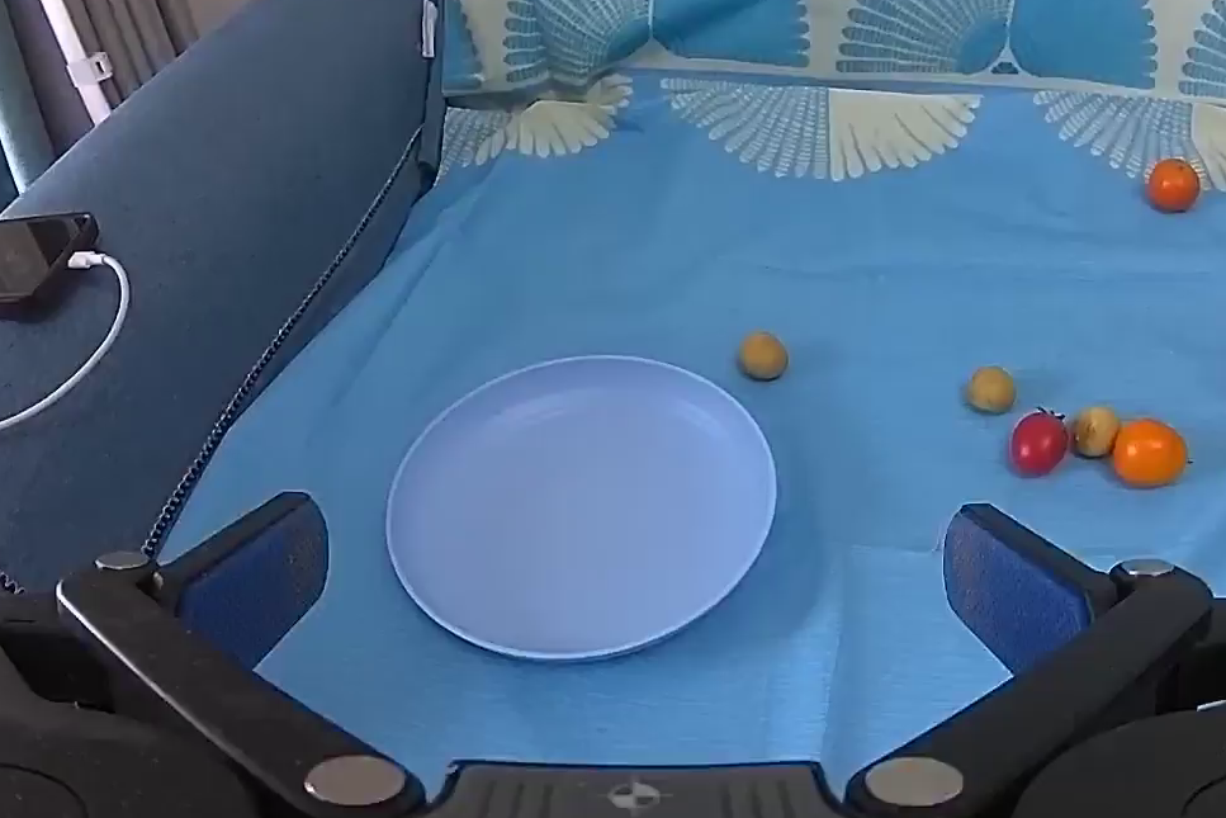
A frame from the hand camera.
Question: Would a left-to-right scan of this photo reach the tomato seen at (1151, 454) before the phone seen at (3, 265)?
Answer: no

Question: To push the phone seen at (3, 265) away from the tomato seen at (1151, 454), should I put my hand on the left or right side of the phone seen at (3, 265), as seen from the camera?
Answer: right

